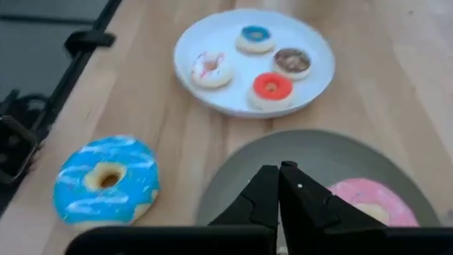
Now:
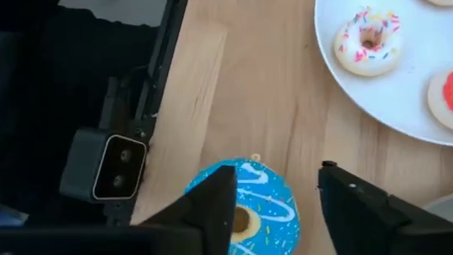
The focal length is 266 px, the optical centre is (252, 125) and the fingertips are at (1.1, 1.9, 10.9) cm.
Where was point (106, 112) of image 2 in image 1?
[1, 109]
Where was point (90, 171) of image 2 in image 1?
out of view
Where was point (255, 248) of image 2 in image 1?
[120, 187]
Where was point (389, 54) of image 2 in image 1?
[220, 71]
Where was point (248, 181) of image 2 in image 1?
[117, 145]
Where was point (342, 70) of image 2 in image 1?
[197, 86]
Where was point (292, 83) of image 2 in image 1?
[163, 99]
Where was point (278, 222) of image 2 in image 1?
[139, 168]
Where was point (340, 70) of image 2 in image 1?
[195, 86]
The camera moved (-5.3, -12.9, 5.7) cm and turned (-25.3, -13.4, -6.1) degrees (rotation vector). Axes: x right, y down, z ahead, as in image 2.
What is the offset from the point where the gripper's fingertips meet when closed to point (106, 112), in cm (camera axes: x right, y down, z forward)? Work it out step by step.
Same point in image 1: (1, 109)
Lens distortion: small
Corrected for the turn = (1, 109) rotated by (25.3, 13.4, 6.1) degrees = (83, -30)
Shift in y = -30 - 112 = -142 px
Pixels from centre = -30 - 125 = -155 px
Depth = (focal length * move down - pixels from centre * move ahead) / shift = (266 * (-12.9) - (-155) * 5.7) / (-142) = (-3431.4 - (-883.5)) / (-142) = -2547.9 / (-142) = 17.9 cm
Right of the camera = (x - centre x) * depth / focal length = (106 - 252) * 17.9 / 266 = -9.8 cm
Down from the camera = (y - centre y) * depth / focal length = (112 - 125) * 17.9 / 266 = -0.9 cm
From the fingertips = (right, down, depth) - fingertips = (-9.8, -0.9, 17.9) - (1.1, 1.9, 10.9) = (-10.9, -2.8, 7.0) cm
Would the fingertips close on that exact spot? no
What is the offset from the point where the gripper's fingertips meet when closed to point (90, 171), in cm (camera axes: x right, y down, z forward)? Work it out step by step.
Same point in image 1: out of view, so can't triangulate
Depth ≈ 15.8 cm
Right of the camera = (x - centre x) * depth / focal length = (90 - 252) * 15.8 / 266 = -9.6 cm
Down from the camera = (y - centre y) * depth / focal length = (171 - 125) * 15.8 / 266 = 2.7 cm
From the fingertips = (right, down, depth) - fingertips = (-9.6, 2.7, 15.8) - (1.1, 1.9, 10.9) = (-10.7, 0.8, 4.9) cm
Would the fingertips close on that exact spot? no
